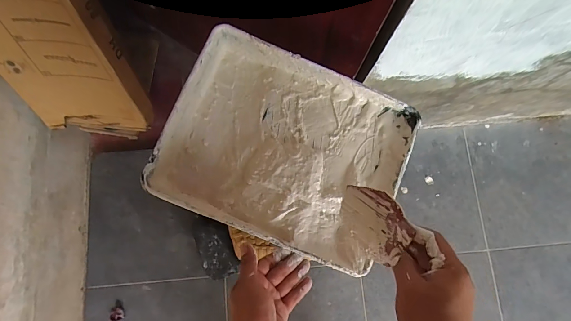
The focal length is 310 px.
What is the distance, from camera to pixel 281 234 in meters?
0.467

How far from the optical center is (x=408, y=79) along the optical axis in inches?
26.10

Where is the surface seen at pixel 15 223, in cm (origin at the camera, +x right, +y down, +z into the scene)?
(-72.2, 16.7, 84.0)

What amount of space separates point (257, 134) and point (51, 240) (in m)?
0.852

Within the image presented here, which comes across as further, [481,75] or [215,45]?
[481,75]

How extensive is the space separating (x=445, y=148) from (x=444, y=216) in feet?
0.698

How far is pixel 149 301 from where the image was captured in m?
0.890

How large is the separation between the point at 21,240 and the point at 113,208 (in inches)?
9.24

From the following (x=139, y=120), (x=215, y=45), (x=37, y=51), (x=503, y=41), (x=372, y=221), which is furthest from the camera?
(x=139, y=120)

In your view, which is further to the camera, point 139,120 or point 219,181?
point 139,120

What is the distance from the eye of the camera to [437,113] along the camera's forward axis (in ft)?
2.994

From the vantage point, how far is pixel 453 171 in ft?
3.202

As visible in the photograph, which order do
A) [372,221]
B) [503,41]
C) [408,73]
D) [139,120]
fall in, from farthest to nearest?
[139,120] → [408,73] → [503,41] → [372,221]

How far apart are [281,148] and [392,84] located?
337 mm

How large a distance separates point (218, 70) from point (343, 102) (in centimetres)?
21.9

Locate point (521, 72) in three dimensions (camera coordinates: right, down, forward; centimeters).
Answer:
(49.5, -18.4, 65.9)

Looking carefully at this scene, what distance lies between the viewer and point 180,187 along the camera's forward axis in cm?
51.6

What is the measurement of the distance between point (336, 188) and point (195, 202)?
0.220 metres

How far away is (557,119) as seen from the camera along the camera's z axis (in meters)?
0.999

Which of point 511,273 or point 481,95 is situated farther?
point 511,273

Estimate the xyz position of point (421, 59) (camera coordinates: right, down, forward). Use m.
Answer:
(0.255, -0.189, 0.589)

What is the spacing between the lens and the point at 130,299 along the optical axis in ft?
2.899

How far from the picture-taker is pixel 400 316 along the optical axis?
318mm
